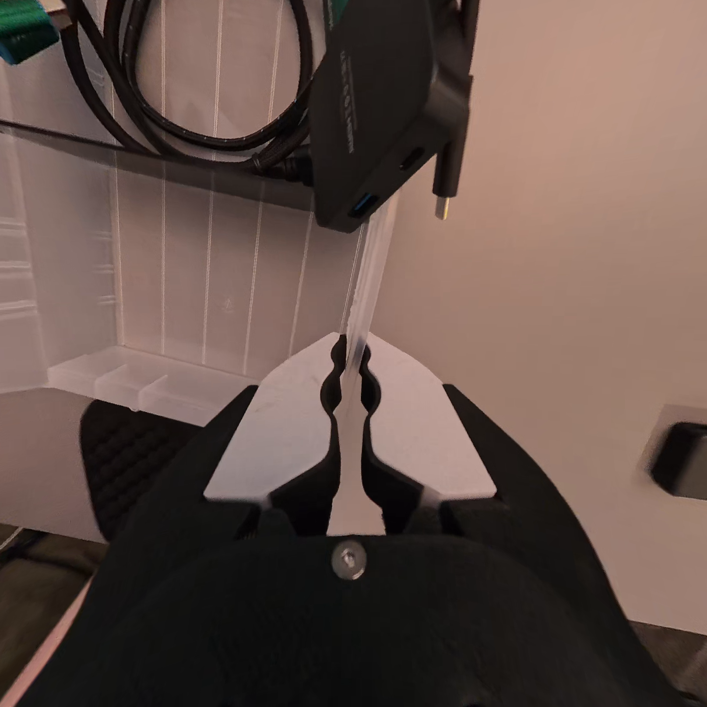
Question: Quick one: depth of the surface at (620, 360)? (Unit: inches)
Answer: 7.9

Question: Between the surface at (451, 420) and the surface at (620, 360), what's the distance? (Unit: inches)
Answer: 7.6

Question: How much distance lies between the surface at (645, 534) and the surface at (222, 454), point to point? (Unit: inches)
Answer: 14.8

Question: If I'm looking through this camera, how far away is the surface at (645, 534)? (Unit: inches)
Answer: 10.4

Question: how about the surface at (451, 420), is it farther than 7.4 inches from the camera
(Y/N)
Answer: N

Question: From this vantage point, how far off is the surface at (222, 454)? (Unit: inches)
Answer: 2.9

